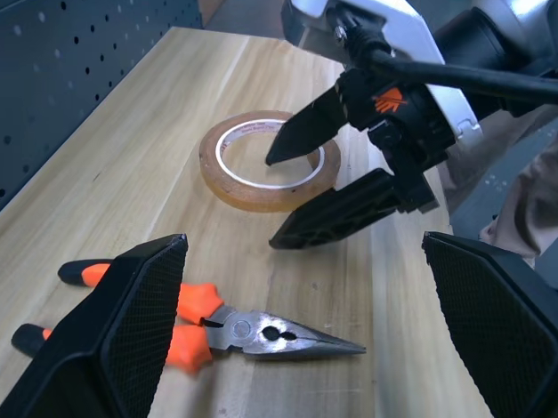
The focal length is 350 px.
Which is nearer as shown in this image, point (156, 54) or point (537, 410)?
point (537, 410)

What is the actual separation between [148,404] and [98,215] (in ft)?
0.593

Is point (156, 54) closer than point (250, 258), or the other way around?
point (250, 258)

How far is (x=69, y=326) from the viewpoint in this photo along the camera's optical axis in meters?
0.061

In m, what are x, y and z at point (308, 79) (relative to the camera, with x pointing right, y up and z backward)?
(0.031, 0.135, -0.365)

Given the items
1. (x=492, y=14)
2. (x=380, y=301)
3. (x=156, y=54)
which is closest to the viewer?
(x=492, y=14)

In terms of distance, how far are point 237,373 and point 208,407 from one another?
0.019 m

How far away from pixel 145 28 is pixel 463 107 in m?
0.357

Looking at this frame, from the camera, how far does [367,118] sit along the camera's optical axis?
157 millimetres

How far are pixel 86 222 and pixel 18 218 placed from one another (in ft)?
0.146

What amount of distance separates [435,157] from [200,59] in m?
0.312

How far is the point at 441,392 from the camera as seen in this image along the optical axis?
0.543 feet

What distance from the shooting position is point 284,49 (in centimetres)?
41.4

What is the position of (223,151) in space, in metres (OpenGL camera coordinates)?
(-0.043, 0.045, -0.274)

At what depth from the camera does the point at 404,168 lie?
0.156 metres

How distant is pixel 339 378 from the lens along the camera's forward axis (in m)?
0.167

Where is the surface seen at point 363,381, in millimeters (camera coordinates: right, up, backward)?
(41, -83, -167)

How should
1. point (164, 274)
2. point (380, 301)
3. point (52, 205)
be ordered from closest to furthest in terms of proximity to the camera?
point (164, 274) < point (380, 301) < point (52, 205)

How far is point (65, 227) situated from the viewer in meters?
0.218

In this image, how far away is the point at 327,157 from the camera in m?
0.260

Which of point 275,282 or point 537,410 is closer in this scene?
point 537,410

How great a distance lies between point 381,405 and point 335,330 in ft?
0.130

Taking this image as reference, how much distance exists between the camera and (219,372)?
0.164 metres
